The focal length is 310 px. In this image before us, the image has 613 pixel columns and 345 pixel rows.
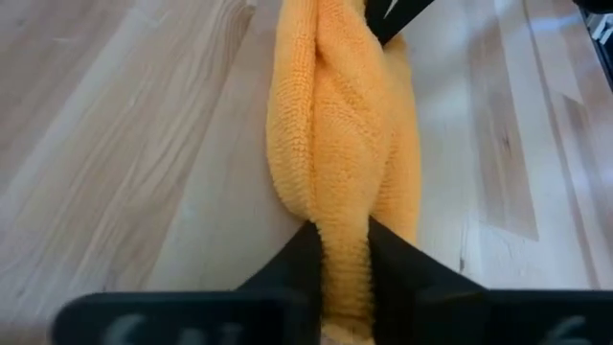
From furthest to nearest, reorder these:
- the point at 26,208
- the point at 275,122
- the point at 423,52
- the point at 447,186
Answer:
the point at 423,52 > the point at 447,186 > the point at 275,122 > the point at 26,208

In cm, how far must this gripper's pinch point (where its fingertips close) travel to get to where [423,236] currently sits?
4.4

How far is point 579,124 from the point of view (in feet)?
0.74

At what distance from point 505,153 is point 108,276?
19.2 centimetres

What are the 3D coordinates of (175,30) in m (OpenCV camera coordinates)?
(-0.052, -0.057, 0.120)

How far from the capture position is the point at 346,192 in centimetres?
9.8

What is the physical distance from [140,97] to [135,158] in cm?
2.3

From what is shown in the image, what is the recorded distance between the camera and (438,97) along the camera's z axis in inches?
6.65

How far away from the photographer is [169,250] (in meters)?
0.09

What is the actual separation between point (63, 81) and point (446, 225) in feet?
0.50

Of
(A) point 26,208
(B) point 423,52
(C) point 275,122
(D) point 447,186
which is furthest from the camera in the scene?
(B) point 423,52

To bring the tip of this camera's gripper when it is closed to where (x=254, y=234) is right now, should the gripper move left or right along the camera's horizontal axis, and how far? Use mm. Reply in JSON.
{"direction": "left", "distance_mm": 28}

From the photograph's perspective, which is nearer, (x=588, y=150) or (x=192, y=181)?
(x=192, y=181)

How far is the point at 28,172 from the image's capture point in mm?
84

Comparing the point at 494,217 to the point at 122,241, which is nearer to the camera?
the point at 122,241

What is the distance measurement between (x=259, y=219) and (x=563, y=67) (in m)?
0.29

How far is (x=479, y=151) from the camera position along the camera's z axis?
6.48 inches

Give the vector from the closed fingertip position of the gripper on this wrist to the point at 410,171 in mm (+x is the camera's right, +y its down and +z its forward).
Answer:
(30, -21, 12)

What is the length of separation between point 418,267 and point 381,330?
0.02 metres

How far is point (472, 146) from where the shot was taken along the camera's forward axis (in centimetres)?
16.4

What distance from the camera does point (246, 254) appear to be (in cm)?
10.0

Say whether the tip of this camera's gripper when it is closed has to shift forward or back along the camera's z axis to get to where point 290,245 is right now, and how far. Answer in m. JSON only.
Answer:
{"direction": "back", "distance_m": 0.029}

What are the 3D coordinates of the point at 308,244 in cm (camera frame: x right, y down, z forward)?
(0.0, 1.8, 8.1)

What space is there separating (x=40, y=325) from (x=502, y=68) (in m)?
0.26

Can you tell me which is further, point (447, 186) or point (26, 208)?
point (447, 186)

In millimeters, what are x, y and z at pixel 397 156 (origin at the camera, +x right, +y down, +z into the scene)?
(34, -8, 120)

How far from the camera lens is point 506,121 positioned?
0.609 ft
